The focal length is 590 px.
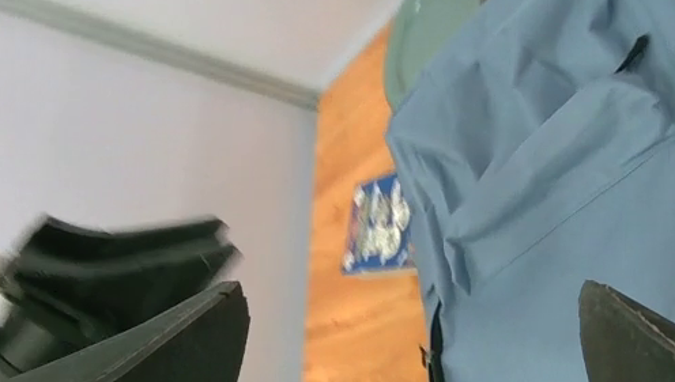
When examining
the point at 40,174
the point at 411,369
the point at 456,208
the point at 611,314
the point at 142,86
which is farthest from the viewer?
the point at 142,86

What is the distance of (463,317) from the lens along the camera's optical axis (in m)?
0.473

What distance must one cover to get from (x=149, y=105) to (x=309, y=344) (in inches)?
18.84

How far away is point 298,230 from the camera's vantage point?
106.1 cm

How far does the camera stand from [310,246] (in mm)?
1001

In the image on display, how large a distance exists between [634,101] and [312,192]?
0.737m

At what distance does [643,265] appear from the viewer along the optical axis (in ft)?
1.056

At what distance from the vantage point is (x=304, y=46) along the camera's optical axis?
1.032 m

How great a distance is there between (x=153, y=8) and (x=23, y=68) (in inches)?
8.34

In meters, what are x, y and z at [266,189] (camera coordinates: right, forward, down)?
(-0.123, 1.063, -0.001)

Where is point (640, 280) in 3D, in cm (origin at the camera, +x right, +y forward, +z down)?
(17.6, 31.8, 5.2)

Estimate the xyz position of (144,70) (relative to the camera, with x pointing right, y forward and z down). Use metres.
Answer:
(-0.320, 1.046, -0.202)

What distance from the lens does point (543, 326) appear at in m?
0.390

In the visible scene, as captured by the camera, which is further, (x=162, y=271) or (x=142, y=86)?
(x=142, y=86)

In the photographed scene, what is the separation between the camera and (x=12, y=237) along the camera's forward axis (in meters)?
0.868

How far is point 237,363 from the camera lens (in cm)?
14.5

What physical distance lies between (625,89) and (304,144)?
81.3 cm

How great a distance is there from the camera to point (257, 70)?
1.103m

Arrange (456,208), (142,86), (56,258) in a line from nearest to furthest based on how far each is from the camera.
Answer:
(56,258), (456,208), (142,86)

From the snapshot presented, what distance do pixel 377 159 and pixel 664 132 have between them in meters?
0.525

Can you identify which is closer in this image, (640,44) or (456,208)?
(640,44)

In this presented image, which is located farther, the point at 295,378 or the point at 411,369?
the point at 295,378

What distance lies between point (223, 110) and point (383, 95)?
34.0 centimetres
